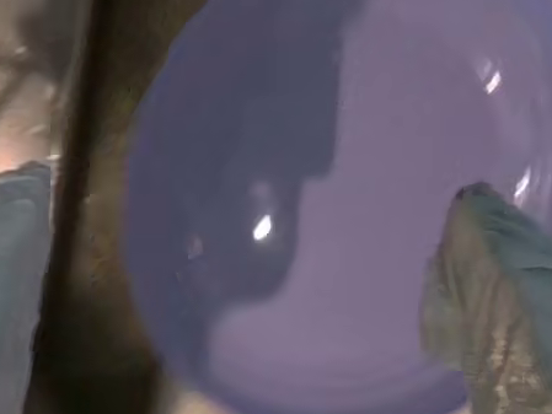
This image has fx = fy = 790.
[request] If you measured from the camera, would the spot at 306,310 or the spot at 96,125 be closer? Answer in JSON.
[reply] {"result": "spot at 306,310"}
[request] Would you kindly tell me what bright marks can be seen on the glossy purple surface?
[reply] Small white glints of reflected light
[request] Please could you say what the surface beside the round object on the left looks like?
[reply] It is a dark, brownish surface with a mottled look.
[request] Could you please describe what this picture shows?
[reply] A shiny, round purple dish fills most of the view, partly in shadow, with a worn, teal-and-tan gripper finger at its right and a brownish surface to its left.
